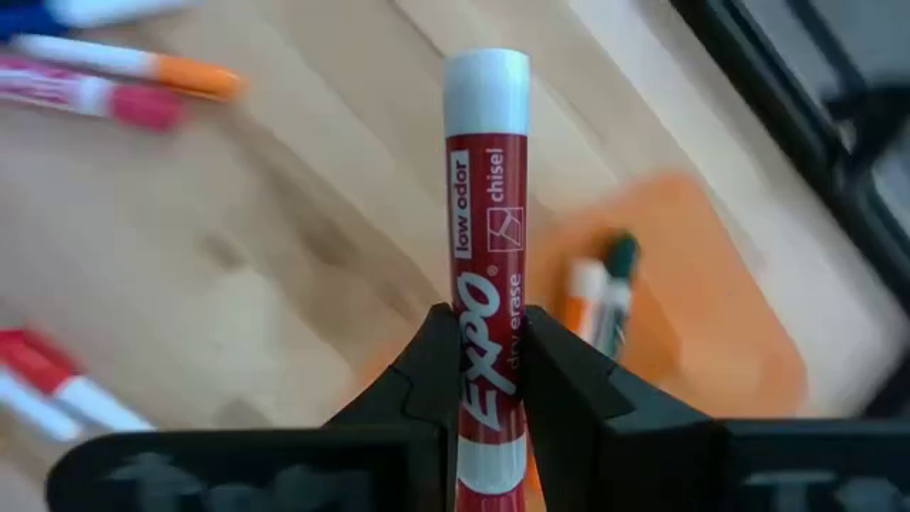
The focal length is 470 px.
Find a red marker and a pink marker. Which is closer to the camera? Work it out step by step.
Red marker: at (488, 73), depth ~ 8.7 cm
Pink marker: at (36, 84), depth ~ 19.2 cm
Comparison: 8.7 < 19.2
Answer: red marker
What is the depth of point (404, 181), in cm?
23.7
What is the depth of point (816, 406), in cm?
28.8
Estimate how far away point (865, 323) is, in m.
0.296
